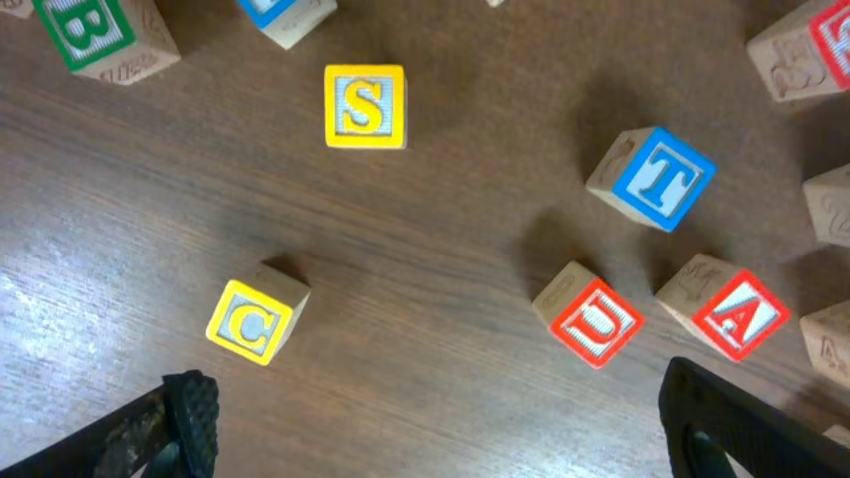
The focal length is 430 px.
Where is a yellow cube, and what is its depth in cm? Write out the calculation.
Location: (364, 86)
Endpoints: (365, 65), (365, 148)
Size in pixels = 148 - 65 = 83 px
Actual size ~ 3.0 cm
Distance from the camera = focal length * actual size / size in pixels = 430 * 3.0 / 83 = 15.5 cm
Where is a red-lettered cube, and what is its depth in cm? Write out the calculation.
Location: (591, 319)
Endpoints: (551, 283), (621, 347)
Size in pixels = sqrt((621 - 551)**2 + (347 - 283)**2) = 95 px
Actual size ~ 3.9 cm
Distance from the camera = focal length * actual size / size in pixels = 430 * 3.9 / 95 = 17.7 cm
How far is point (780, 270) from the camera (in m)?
0.204
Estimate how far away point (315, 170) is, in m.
0.199
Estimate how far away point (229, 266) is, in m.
0.208
